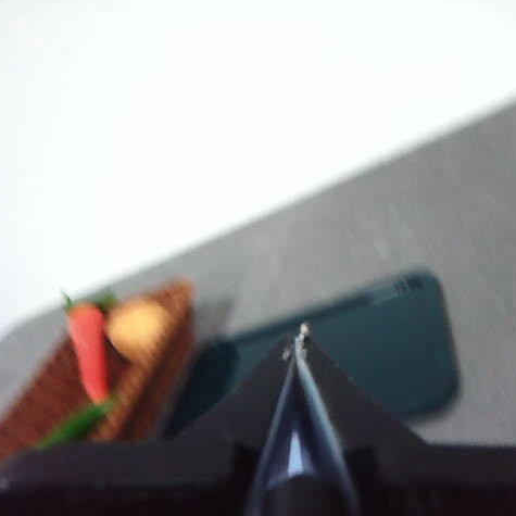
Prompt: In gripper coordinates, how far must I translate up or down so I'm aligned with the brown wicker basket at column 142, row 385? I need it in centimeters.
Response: 19.3 centimeters down.

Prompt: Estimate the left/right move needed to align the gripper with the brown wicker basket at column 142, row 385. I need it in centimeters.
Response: 13.5 centimeters left.

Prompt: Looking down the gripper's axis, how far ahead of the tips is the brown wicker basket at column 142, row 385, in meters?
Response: About 0.259 meters.

